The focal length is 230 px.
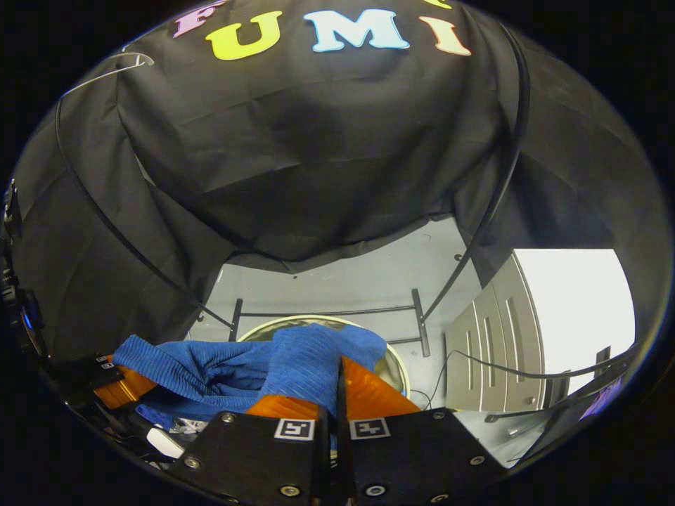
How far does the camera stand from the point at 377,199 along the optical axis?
0.99 m

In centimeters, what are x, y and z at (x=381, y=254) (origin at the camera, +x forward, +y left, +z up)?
(119.9, -23.7, -1.0)

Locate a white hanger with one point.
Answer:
[105,71]

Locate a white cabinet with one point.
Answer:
(534,330)

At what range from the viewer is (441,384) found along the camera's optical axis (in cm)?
69.2

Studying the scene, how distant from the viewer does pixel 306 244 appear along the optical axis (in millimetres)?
1128

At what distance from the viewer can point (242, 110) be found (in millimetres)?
583

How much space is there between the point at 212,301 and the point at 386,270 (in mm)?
1013

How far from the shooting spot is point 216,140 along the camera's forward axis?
2.169 ft

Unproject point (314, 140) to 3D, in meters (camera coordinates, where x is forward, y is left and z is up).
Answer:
(0.713, 0.079, 0.456)

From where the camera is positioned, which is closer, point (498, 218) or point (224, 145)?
point (224, 145)

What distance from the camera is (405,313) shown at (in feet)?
3.13

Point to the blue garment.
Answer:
[274, 368]

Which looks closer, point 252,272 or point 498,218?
point 498,218

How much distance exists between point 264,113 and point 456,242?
3.828ft

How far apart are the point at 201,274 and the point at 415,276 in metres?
1.19

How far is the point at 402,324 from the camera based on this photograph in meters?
0.92

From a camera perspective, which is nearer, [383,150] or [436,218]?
[383,150]

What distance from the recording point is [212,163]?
28.95 inches

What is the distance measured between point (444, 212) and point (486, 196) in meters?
0.28
